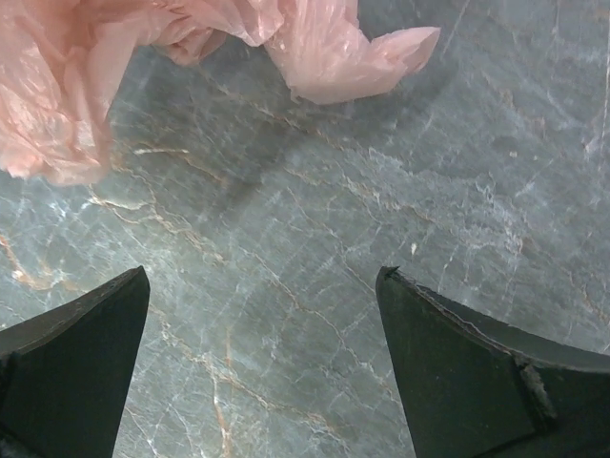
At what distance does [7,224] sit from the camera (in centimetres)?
23.7

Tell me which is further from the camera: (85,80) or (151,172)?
(151,172)

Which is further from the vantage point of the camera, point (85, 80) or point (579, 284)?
point (579, 284)

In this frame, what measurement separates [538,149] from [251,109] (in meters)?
0.160

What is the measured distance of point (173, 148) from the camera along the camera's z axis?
239 mm

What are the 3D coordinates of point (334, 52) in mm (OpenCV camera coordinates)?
(12, -75, 176)

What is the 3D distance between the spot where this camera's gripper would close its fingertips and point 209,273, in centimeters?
9.3

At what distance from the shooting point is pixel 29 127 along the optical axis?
0.144m

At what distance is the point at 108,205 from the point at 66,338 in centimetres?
17.1

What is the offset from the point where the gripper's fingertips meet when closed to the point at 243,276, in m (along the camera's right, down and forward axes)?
(-0.019, 0.009, 0.083)

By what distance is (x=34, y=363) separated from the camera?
7.2cm

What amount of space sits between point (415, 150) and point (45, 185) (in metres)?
0.221

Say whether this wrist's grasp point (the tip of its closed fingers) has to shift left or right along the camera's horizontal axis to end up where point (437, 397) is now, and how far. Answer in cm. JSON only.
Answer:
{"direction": "right", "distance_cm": 4.7}

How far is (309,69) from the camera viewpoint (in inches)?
7.11

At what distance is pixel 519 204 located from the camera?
233mm

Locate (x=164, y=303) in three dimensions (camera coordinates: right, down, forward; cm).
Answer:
(-8.1, 4.3, 23.1)

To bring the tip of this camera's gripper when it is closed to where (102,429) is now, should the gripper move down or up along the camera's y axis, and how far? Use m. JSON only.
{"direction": "down", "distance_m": 0.036}

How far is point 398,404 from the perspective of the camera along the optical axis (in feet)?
0.736

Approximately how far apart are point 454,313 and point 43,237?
23.7 centimetres

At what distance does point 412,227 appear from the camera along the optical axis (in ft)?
0.764

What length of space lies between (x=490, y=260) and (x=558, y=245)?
3.6 cm

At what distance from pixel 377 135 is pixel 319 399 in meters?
0.149

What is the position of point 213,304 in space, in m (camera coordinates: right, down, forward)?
(-0.052, 0.043, 0.230)

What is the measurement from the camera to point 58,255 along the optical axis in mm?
235
